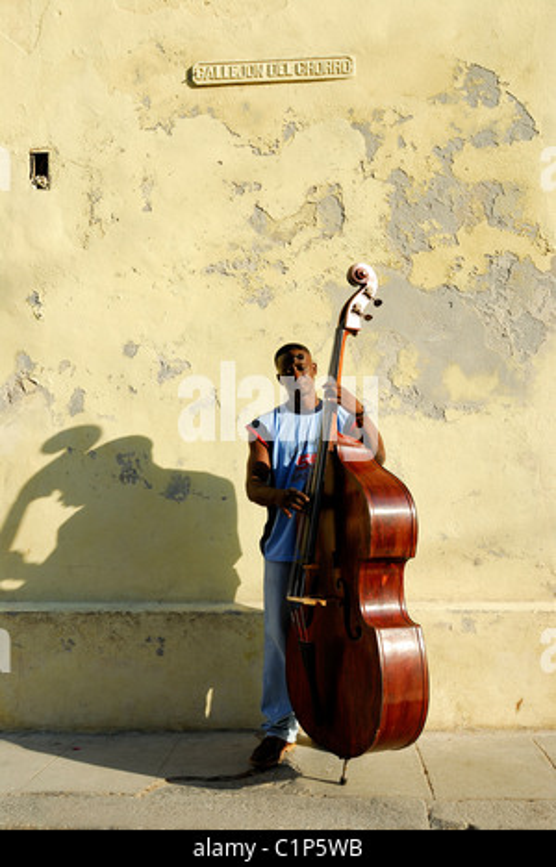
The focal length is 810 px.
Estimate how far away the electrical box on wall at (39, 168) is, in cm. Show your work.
Edges: (40, 150), (39, 190)
Real span ≈ 20.5 cm
Span in the image = √((40 - 39)² + (190 - 150)²) = 40 px
Distance = focal length · real span / span in the image = 810 · 20.5 / 40 = 415.1 cm
